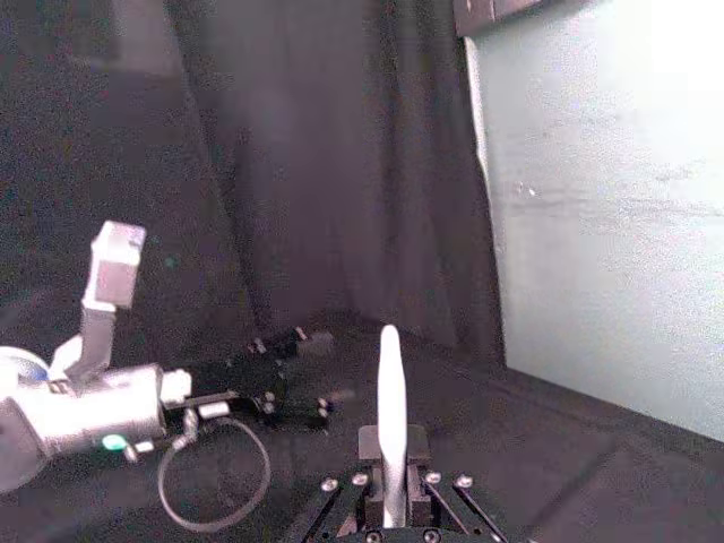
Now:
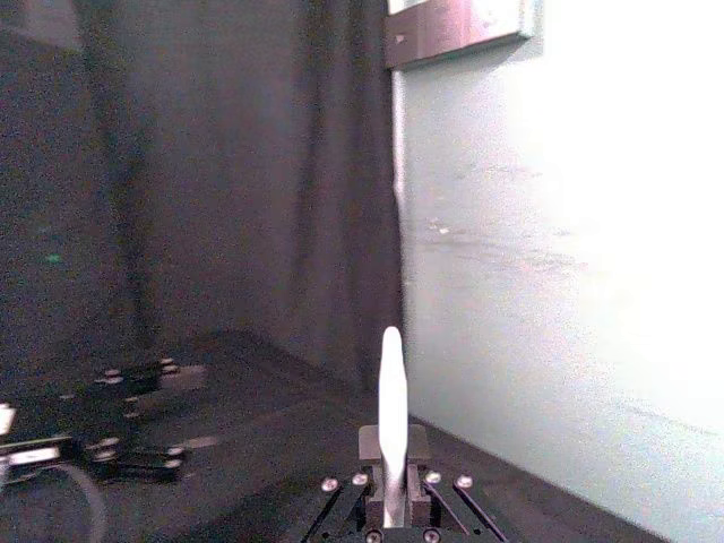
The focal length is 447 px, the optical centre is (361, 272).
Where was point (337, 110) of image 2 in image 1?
[412, 87]
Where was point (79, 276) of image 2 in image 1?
[201, 273]
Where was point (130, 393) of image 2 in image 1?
[276, 358]
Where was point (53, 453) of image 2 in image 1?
[227, 407]
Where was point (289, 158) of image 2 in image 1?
[370, 142]
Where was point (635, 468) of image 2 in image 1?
out of view
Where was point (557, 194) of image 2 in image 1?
[655, 137]
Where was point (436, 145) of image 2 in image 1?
[515, 106]
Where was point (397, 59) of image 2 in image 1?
[469, 24]
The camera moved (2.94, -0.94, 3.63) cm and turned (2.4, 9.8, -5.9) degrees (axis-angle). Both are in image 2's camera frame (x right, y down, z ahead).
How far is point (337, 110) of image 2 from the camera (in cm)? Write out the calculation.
Match in image 1: (412, 87)
Lens distortion: small
With the camera's turn undone = (412, 87) rotated by (-2.4, -9.8, 5.9) degrees = (353, 112)
Disparity in x = 353 - 337 = 16 px
Pixels from centre = 353 - 361 = -8 px
Depth = (focal length × move right - pixels from centre × move ahead) / disparity = (447 × 2.94 - (-8) × 3.63) / 16 = (1314.18 - (-29.04)) / 16 = 1343.22 / 16 = 84.0 cm
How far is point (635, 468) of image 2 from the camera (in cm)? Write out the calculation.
Match in image 1: out of view, so can't triangulate
Depth ≈ 64.8 cm
